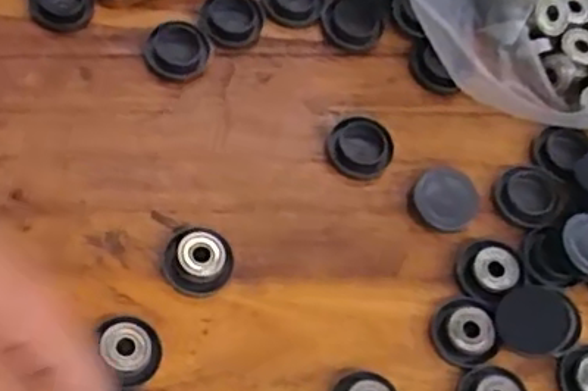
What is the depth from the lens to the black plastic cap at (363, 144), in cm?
41.8
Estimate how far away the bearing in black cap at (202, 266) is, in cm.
39.2
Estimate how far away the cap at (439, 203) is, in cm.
41.4
